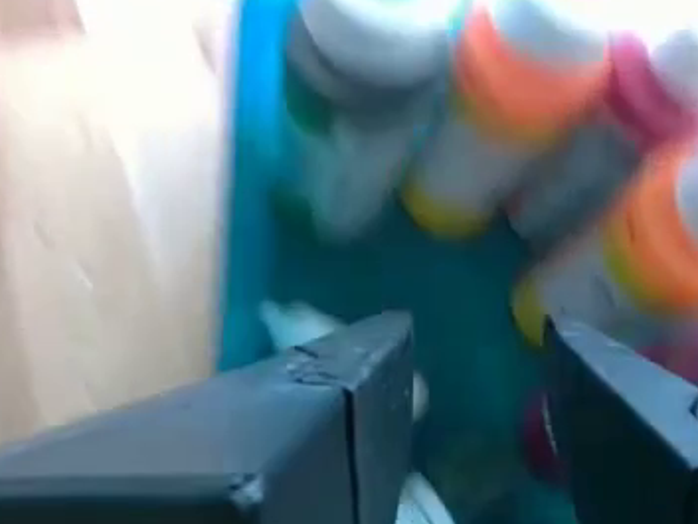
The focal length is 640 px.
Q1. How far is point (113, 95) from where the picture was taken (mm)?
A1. I'd say 204 mm.

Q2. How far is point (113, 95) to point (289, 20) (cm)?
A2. Roughly 9.7 cm.

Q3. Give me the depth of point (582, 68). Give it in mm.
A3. Roughly 124 mm from the viewpoint.

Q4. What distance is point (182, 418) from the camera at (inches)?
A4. Maybe 2.4 in.

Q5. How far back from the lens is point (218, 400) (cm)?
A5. 6.7 cm, roughly.

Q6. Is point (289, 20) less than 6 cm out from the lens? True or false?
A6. false

